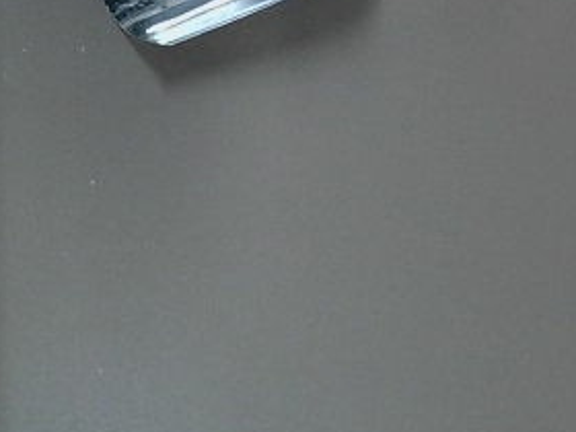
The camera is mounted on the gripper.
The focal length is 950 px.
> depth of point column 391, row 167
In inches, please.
About 18.1 inches from the camera.
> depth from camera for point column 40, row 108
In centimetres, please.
43.2 centimetres or so.
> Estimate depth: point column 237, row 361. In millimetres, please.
Roughly 449 millimetres.
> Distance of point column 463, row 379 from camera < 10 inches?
No
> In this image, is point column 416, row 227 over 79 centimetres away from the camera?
No
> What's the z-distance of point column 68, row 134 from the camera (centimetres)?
Looks like 43.4 centimetres.
